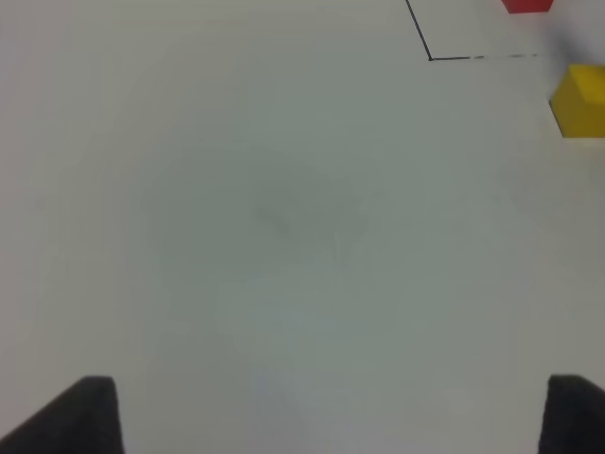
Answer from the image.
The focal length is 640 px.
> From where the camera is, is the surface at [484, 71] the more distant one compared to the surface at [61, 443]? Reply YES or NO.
YES
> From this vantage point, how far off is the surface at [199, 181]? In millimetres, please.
435 mm
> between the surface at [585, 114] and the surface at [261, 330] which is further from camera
the surface at [585, 114]
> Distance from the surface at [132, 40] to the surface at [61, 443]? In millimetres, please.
485 mm
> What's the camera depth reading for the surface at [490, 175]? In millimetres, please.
461 mm
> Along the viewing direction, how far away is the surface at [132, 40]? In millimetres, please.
530 mm
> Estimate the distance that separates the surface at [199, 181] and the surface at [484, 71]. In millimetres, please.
267 mm
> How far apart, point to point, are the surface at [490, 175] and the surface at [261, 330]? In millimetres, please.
210 mm
